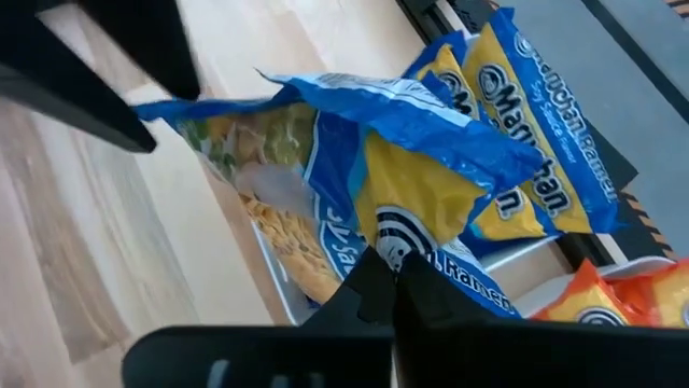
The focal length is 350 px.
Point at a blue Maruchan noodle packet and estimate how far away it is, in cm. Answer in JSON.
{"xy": [524, 96], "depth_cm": 19.2}
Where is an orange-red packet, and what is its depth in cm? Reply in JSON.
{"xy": [589, 305], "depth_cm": 19.2}
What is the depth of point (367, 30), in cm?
32.2
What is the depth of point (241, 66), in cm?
30.3
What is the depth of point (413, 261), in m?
0.087
